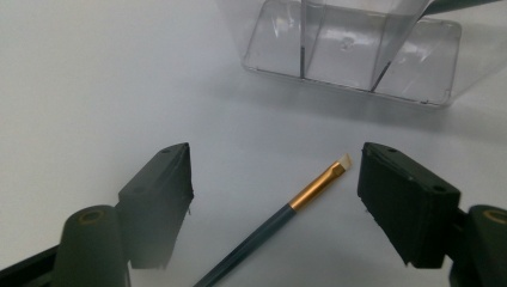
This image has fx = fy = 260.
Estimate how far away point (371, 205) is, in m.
0.09
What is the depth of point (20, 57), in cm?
20.5
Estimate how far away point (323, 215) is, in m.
0.14
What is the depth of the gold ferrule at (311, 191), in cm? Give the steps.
Actual size ≈ 3.4 cm
Edges: (293, 207), (341, 166)
Size in pixels = √((341 - 293)² + (207 - 166)²) = 63 px
Depth = focal length · actual size / size in pixels = 260 · 3.4 / 63 = 14.0 cm
